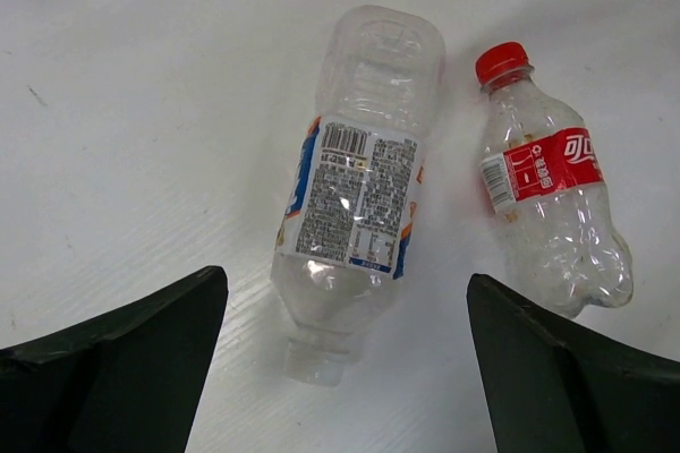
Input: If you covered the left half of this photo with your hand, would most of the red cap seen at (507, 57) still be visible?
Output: yes
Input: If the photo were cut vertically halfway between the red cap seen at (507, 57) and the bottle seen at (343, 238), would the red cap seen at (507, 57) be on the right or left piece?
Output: right
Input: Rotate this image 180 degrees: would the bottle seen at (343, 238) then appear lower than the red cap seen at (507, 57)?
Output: no
